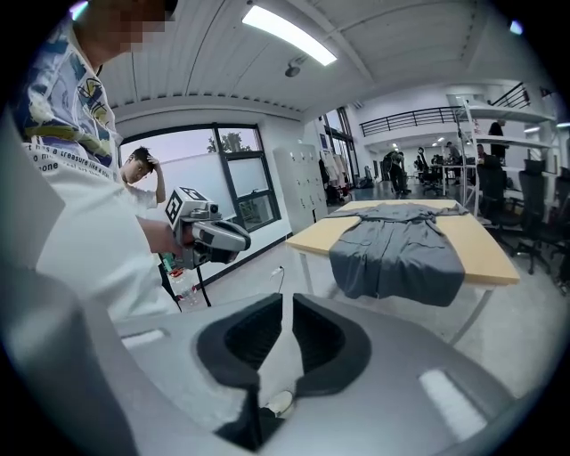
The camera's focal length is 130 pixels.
What's the camera depth reading for the garment located at (395,249), in feet? If something is missing from the image, reply missing.
Answer: 1.3 feet
How much distance separates the camera from the spot at pixel (381,252), in feet?
Answer: 1.4 feet
Give me the range from the camera to the spot at pixel (254,248). In feet, please.
Answer: 8.2 feet
